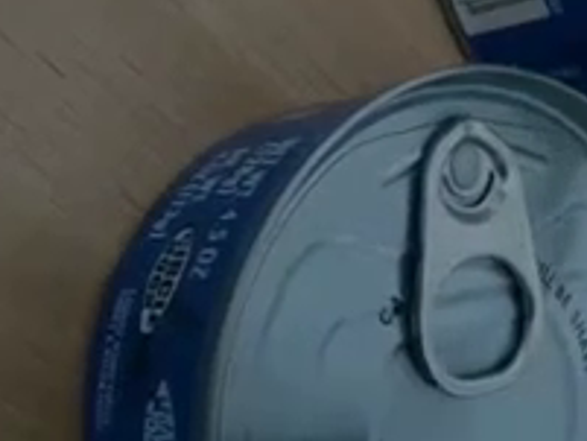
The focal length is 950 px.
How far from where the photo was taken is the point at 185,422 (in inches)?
3.83

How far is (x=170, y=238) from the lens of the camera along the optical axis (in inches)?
4.41

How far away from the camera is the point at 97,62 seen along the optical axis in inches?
4.68

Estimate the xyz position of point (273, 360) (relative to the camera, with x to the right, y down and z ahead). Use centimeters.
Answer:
(-0.2, 1.6, 10.4)

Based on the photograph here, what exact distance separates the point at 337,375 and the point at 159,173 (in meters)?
0.036

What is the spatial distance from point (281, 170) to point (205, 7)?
0.103ft

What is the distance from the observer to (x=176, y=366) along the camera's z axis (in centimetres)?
10.0

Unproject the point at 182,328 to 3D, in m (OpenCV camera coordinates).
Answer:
(-0.012, 0.012, 0.102)

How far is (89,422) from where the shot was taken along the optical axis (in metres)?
0.113

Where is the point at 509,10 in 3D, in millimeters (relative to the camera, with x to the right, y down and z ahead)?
(31, -30, 142)

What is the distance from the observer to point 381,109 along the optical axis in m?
0.115

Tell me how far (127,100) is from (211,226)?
0.076 feet

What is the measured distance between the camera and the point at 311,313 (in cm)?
10.8

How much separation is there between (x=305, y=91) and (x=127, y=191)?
0.032 meters

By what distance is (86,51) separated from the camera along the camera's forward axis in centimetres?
11.8

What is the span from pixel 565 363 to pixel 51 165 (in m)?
0.072

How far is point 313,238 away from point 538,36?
0.054 metres

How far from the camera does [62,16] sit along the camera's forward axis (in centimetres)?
11.7
